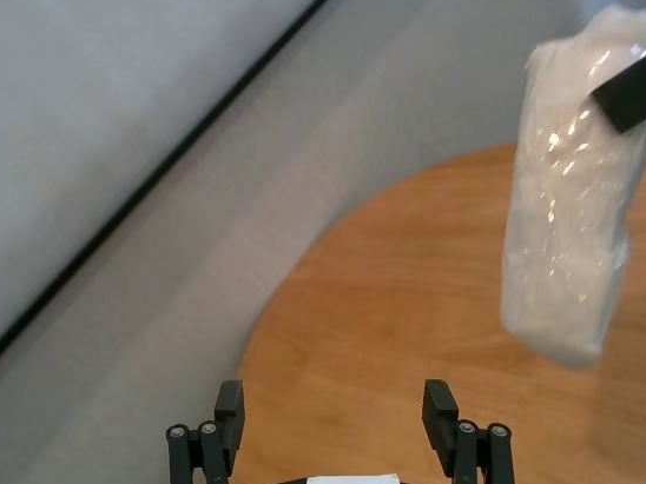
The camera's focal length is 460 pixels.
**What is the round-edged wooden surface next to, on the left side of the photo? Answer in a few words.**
A grey panel or wall

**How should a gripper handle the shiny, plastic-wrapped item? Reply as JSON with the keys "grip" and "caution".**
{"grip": "close gently around its narrow sides", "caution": "avoid tearing the plastic"}

**What is the distance between the camera and the surface at (342, 75), in cm? Reply in plain English.**
I'd estimate 66.1 cm.

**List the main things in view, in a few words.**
Wooden surface, white plastic-wrapped package, grey panel, black gripper fingers

**The point near (569, 151) or the surface at (226, 319), farther from camera? Reply in plain English.**
The surface at (226, 319) sits farther back.

